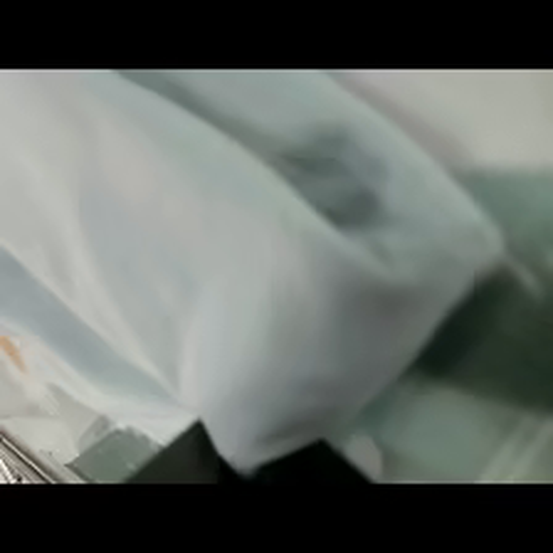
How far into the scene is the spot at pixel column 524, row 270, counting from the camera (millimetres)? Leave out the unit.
115

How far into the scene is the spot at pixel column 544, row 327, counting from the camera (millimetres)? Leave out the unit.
118

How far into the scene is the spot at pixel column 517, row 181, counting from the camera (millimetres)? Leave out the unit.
107

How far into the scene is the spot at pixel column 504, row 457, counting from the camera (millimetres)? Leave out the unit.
146

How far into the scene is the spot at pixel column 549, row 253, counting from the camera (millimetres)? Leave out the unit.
110

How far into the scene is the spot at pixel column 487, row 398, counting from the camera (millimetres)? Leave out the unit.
140

